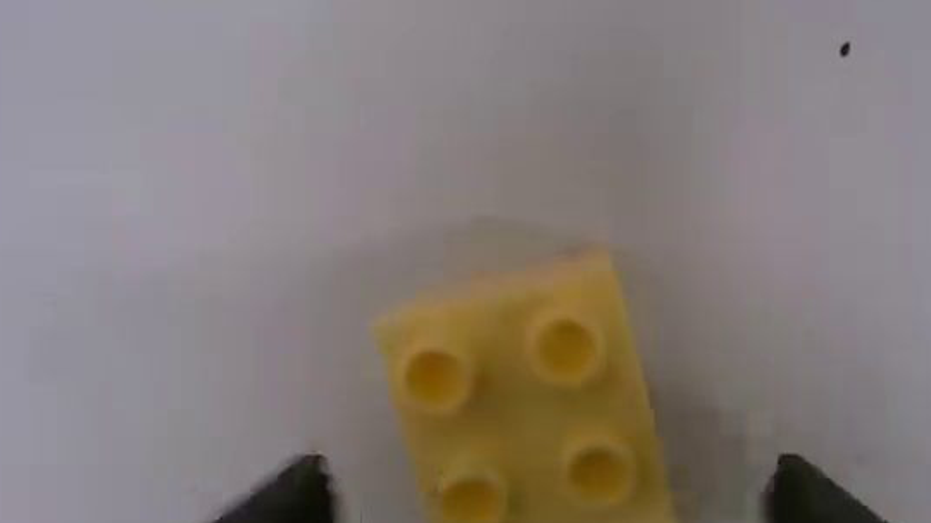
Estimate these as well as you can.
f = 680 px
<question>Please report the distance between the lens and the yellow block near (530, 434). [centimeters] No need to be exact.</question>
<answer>8 centimeters</answer>
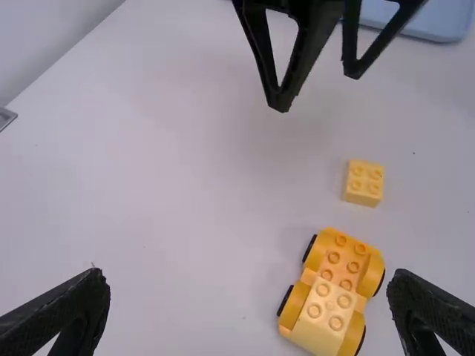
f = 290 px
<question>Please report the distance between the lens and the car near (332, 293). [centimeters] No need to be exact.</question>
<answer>21 centimeters</answer>
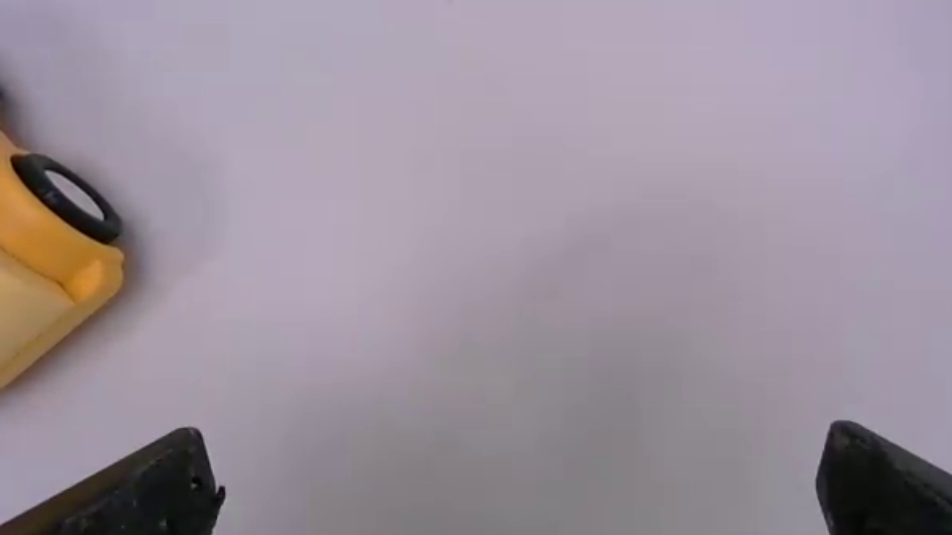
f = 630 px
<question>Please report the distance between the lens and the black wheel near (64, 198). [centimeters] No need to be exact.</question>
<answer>14 centimeters</answer>
